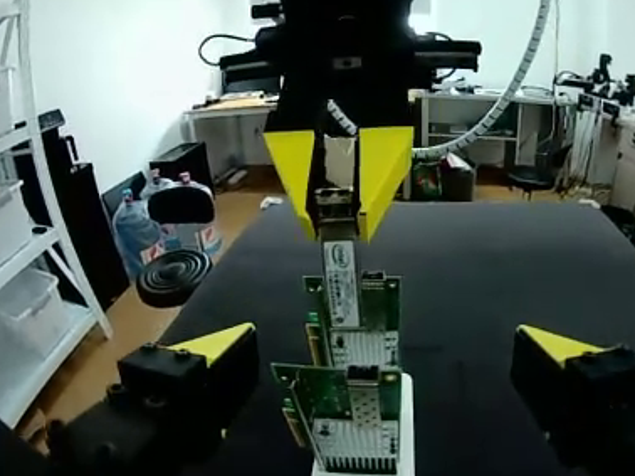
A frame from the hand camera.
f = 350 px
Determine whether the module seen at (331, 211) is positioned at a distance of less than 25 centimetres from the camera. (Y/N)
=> Y
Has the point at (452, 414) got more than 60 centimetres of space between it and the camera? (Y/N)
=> N
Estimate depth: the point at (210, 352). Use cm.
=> 9.0 centimetres
